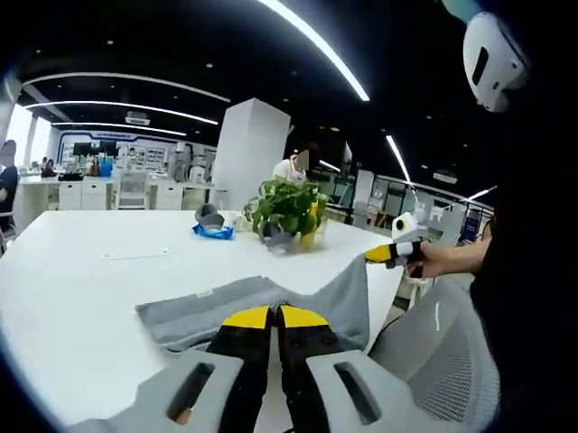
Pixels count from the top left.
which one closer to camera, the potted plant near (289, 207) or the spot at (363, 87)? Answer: The potted plant near (289, 207).
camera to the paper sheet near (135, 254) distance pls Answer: 44.5cm.
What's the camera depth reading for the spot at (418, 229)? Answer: 31.6cm.
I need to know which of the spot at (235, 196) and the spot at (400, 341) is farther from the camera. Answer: The spot at (235, 196).
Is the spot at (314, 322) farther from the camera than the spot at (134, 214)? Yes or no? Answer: No.
